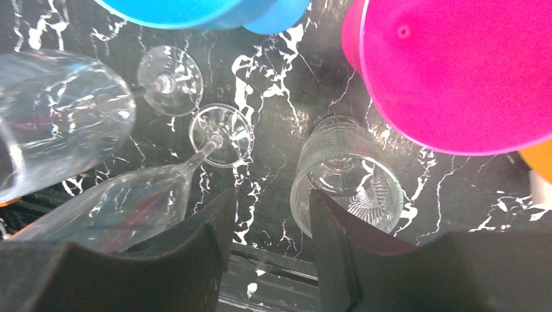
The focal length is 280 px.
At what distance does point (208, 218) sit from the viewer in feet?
0.33

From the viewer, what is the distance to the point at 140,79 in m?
0.28

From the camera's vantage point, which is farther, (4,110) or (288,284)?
(288,284)

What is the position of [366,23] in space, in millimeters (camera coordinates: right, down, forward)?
(28, -42, 87)

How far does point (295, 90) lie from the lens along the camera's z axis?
26.2 centimetres

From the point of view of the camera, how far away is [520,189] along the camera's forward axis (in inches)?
10.40

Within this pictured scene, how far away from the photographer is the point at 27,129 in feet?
0.38

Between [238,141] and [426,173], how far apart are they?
188 mm

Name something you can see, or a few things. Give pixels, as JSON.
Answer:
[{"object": "ribbed glass", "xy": [345, 179]}]

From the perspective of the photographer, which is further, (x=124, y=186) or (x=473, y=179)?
(x=473, y=179)

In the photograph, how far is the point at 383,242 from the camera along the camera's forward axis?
0.07 meters

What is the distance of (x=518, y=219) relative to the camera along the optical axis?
0.28 meters

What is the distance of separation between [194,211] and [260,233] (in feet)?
0.27

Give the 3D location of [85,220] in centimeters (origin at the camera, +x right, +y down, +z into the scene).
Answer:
(-8.2, 2.6, 12.0)

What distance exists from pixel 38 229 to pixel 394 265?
0.13 metres

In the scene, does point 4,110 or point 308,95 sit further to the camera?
point 308,95

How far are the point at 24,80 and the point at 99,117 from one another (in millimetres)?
35

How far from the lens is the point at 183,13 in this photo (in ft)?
0.35
